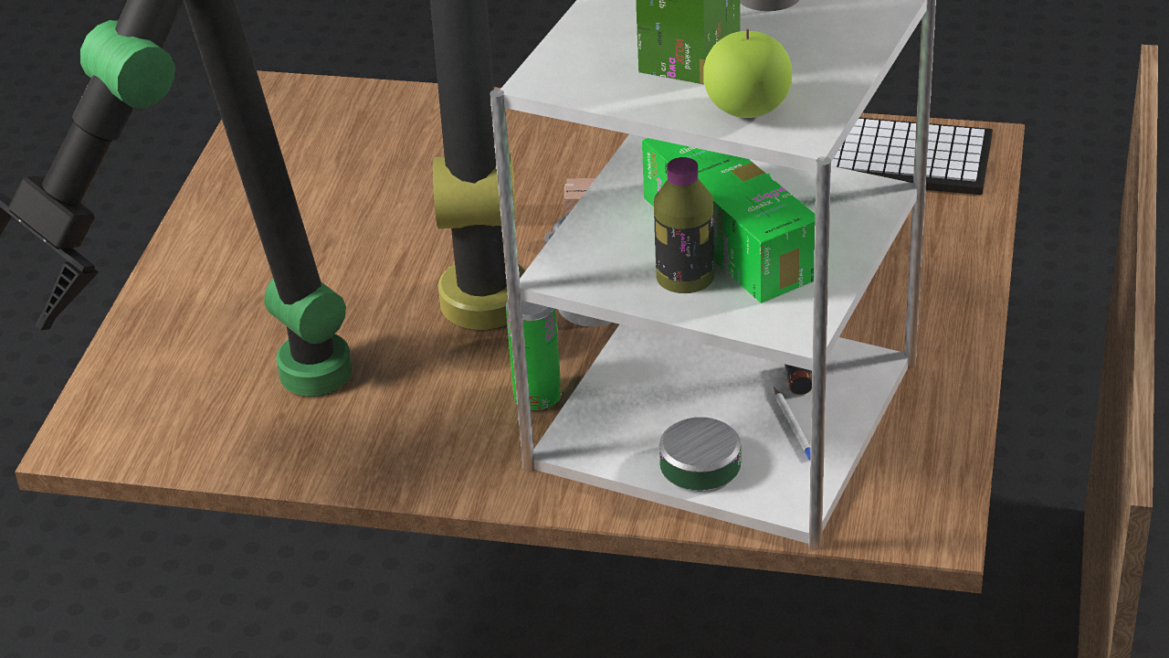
From the camera, how far is the pen at pixel 793,423, in metres?
~2.42 m
How far off is the point at 805,333 from whoever took this picture, in metres?
~2.18 m
How far away from the viewer does the can at pixel 700,453 sit, in metres?
~2.34 m
How much distance separates the camera from the box at pixel 745,218, in metres?
~2.21 m
What's the depth of the point at 213,65 in this frame, in metres?
~2.24 m
Could you estimate how far the point at 797,253 is from the camera, in metres?
~2.21 m
